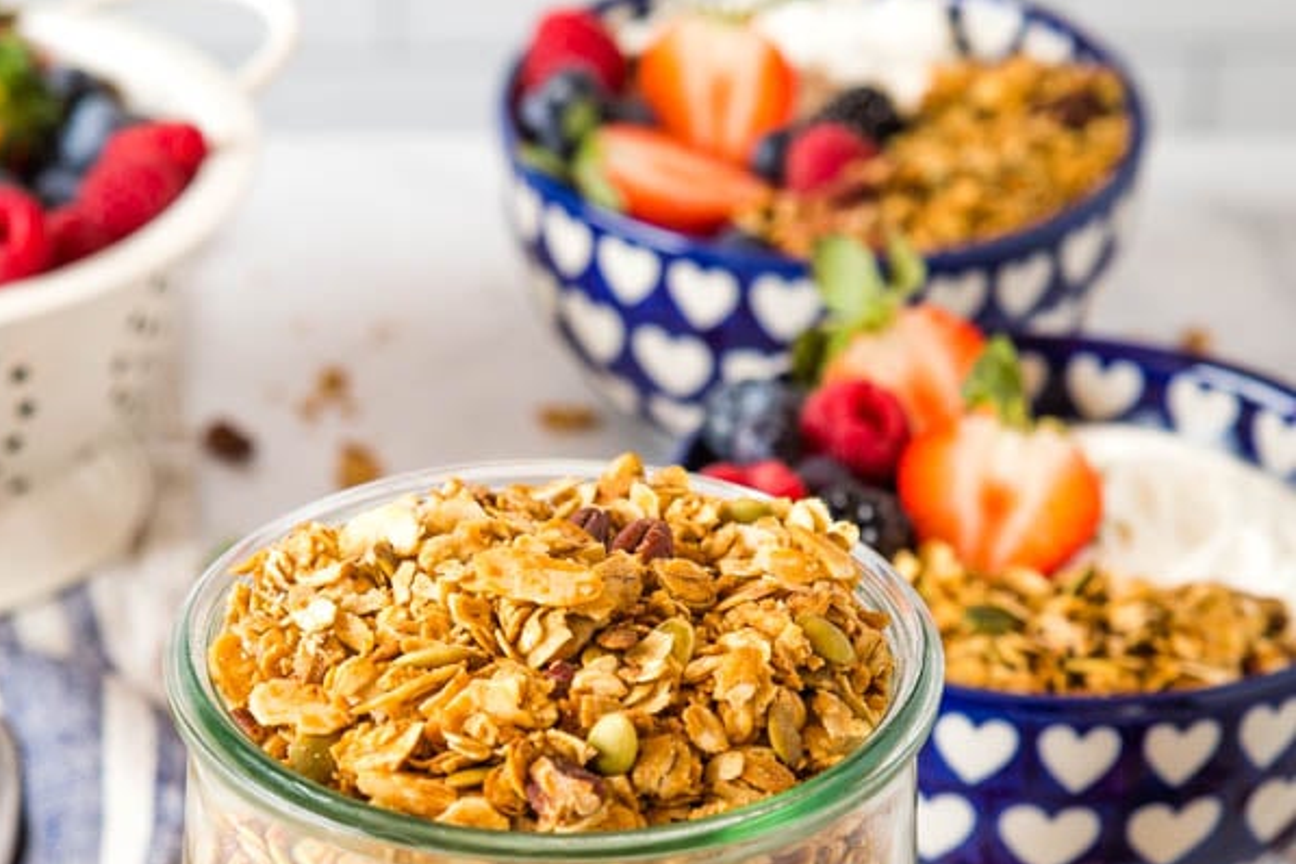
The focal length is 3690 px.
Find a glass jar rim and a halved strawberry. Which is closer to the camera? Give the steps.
Glass jar rim: at (543, 845), depth ≈ 50.8 cm
Halved strawberry: at (999, 491), depth ≈ 70.1 cm
Depths: 50.8 < 70.1
Closer to the camera: glass jar rim
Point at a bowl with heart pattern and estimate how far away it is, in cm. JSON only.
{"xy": [769, 294], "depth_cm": 76.9}
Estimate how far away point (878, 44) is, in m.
0.883
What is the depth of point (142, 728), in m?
0.733
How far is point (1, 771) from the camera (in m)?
0.713
